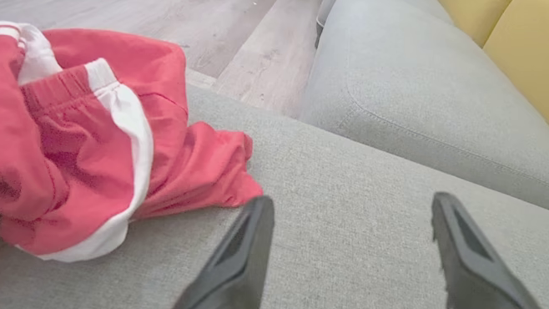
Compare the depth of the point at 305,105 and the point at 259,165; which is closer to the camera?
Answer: point at 259,165
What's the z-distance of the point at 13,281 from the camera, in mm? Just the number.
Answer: 219
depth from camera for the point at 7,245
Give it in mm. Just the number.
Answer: 235
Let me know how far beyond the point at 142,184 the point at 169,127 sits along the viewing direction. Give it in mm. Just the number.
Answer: 54
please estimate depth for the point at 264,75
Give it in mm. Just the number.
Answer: 1447
